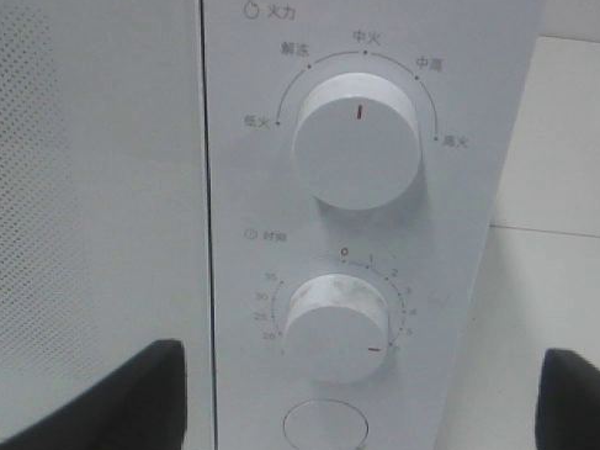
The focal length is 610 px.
Q: How wide is the timer dial at x=338, y=328, so I know how far to open the claw? A rough figure will do.
A: 0.03 meters
Q: Give me the range from the camera to the timer dial at x=338, y=328. A rough figure will do.
A: 0.20 meters
Q: what depth is the round button at x=328, y=428 at
A rough figure will do.
A: 0.25 meters
